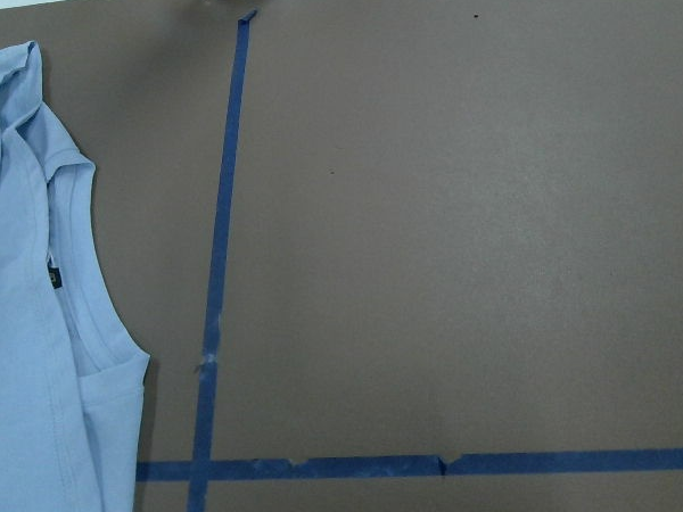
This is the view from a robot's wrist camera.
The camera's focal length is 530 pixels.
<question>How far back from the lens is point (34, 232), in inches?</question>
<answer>14.3 inches.</answer>
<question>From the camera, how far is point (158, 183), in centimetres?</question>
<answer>37.3 centimetres.</answer>
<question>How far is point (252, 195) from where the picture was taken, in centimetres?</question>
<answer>35.8 centimetres.</answer>
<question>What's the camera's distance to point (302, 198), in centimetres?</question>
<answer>35.2 centimetres.</answer>
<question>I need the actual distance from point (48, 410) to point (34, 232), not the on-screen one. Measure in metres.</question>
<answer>0.128 metres.</answer>
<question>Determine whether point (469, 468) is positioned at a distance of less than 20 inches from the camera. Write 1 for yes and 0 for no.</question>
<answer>1</answer>
